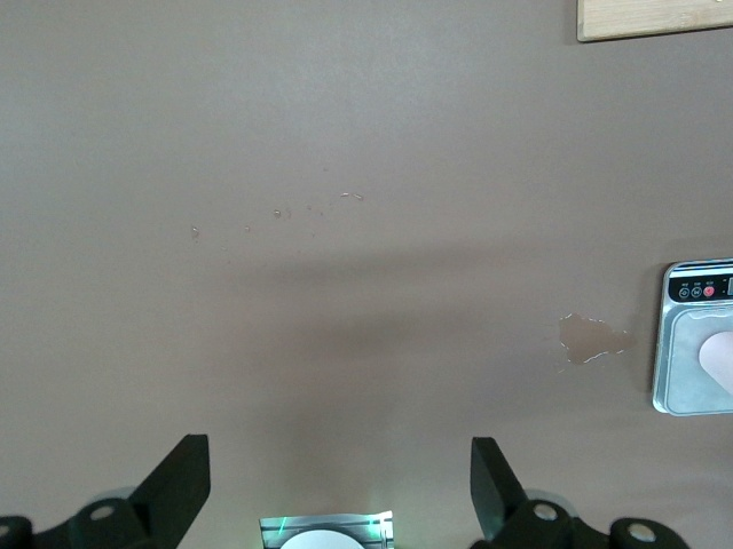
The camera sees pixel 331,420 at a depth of 60 cm.
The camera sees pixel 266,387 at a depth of 58 cm.
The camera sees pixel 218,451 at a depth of 61 cm.
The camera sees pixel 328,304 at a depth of 55 cm.
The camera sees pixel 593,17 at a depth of 46 cm.
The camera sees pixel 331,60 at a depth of 48 cm.
